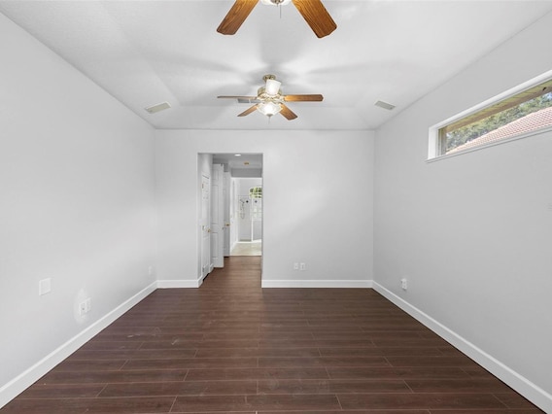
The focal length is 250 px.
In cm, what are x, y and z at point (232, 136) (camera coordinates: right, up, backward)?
(-72, 117, -409)

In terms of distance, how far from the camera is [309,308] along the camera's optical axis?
3341mm

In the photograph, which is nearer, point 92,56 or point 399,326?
point 92,56

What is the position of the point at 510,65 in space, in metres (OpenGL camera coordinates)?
(1.80, 1.09, -1.94)

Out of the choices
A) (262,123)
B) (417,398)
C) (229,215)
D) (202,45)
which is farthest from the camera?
(229,215)

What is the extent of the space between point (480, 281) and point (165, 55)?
3.52 meters

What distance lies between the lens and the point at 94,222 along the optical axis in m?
2.58

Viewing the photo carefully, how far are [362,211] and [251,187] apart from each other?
6731mm

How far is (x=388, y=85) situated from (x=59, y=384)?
4115mm

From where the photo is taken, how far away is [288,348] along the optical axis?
238 centimetres

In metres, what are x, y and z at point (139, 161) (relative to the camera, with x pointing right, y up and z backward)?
(-1.96, 0.65, -3.51)

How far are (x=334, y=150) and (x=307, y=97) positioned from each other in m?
1.70

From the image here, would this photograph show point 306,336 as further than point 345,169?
No

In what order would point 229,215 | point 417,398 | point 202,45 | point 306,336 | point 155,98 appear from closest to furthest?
point 417,398 → point 202,45 → point 306,336 → point 155,98 → point 229,215

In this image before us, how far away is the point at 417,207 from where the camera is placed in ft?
10.0

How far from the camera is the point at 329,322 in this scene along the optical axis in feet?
9.70

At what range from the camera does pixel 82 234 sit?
7.87ft

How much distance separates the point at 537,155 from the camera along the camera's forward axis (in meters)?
1.75

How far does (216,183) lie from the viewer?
219 inches

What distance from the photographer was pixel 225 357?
2.23 meters

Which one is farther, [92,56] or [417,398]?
[92,56]

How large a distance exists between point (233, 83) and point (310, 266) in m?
2.98

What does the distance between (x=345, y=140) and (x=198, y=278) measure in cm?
340
